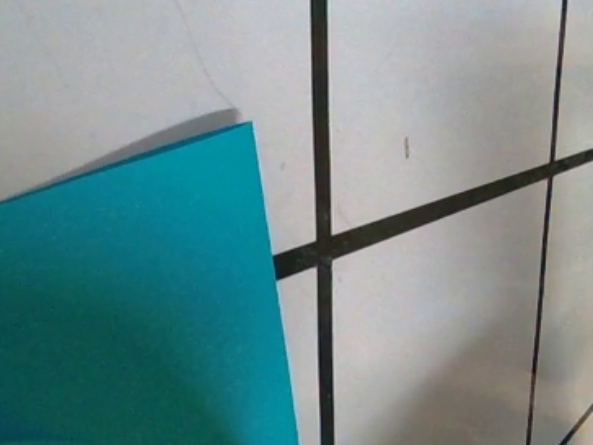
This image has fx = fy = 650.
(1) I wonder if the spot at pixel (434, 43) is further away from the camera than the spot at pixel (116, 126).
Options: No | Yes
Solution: Yes
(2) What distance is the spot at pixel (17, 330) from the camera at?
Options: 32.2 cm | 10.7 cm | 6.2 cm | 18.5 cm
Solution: 6.2 cm
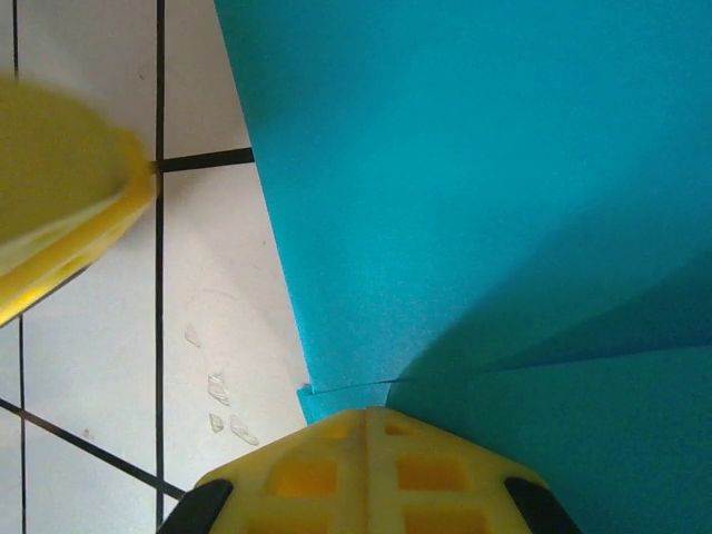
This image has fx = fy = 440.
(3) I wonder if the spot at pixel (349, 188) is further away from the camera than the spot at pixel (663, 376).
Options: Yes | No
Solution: Yes
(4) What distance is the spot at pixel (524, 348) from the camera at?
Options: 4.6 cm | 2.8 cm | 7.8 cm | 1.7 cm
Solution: 7.8 cm
